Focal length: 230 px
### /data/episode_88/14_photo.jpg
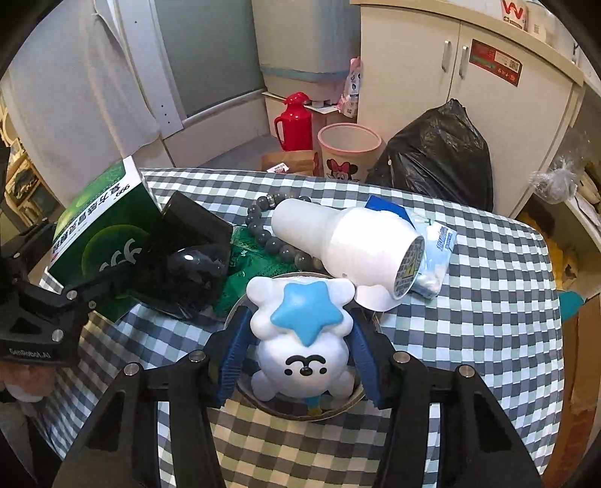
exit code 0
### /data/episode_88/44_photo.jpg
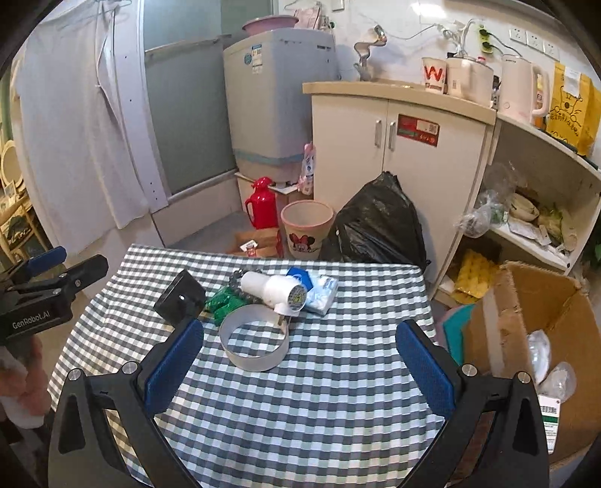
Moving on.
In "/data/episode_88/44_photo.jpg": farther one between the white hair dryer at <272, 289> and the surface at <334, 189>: the surface at <334, 189>
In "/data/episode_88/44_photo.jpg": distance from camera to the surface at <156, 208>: 1113mm
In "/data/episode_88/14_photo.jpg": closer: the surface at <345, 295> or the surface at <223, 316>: the surface at <345, 295>
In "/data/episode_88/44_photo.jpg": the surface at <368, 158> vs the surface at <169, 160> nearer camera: the surface at <368, 158>
